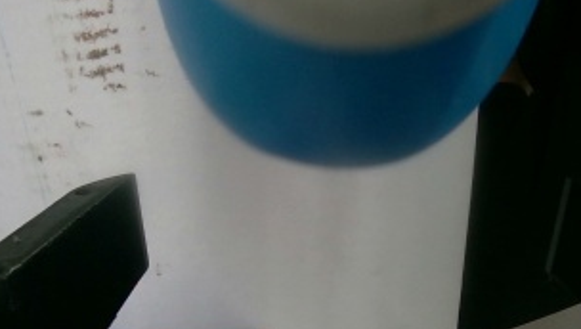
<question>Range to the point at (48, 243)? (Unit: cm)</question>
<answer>About 6.8 cm.</answer>
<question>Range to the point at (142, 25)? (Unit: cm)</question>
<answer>About 26.1 cm.</answer>
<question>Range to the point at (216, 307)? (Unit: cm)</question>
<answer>About 31.4 cm.</answer>
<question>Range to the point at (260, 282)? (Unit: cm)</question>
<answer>About 30.5 cm.</answer>
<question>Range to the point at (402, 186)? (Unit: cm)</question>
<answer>About 27.5 cm.</answer>
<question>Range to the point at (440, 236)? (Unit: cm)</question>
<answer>About 28.2 cm.</answer>
